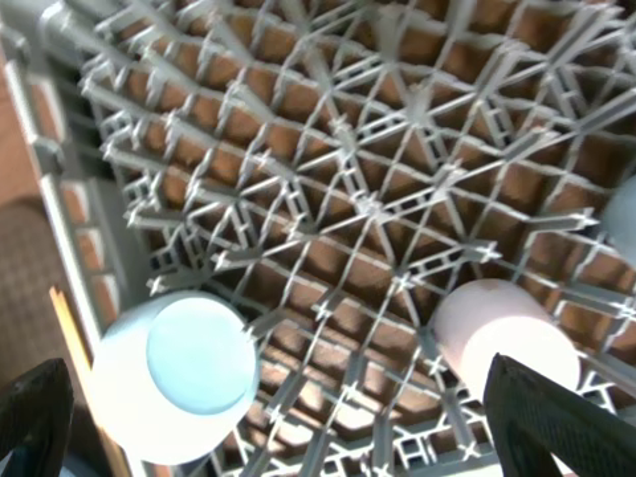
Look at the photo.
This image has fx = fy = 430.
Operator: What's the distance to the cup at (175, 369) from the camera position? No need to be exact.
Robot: About 0.28 meters.
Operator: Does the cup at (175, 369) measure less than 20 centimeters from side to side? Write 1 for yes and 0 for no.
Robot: 1
